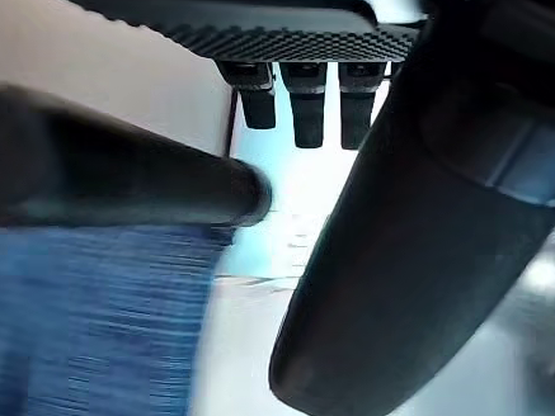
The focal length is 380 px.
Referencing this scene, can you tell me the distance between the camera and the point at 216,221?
0.417 ft

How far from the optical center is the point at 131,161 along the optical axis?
9.3 cm

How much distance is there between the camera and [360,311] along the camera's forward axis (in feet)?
0.212

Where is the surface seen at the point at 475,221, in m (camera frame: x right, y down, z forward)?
(0.029, 0.002, 0.053)

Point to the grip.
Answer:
(98, 174)

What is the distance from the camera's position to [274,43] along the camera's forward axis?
71 millimetres

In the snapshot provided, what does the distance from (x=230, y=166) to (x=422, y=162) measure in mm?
80

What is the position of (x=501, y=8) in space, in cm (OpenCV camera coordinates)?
(2.4, -2.1, 3.7)

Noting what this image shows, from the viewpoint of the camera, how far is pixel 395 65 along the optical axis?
0.083 m

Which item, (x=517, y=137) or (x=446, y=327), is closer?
(x=517, y=137)

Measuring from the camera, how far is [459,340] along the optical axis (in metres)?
0.065

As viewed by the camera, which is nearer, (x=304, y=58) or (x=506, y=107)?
(x=506, y=107)

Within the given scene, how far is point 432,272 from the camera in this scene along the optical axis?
0.192 ft

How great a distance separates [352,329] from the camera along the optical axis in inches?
2.63

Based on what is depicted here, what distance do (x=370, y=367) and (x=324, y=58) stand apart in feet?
0.211
